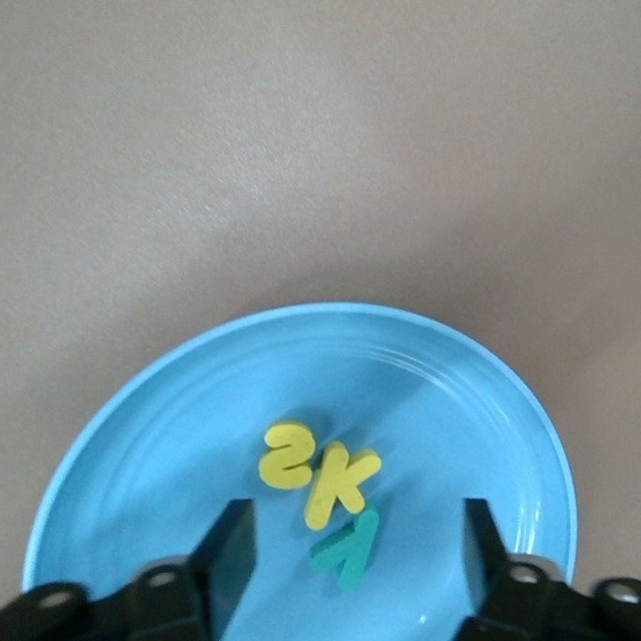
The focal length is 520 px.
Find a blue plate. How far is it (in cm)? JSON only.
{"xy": [382, 379], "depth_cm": 20.3}
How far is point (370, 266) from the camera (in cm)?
20.6
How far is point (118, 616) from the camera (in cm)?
10.6
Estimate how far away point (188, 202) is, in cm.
18.7
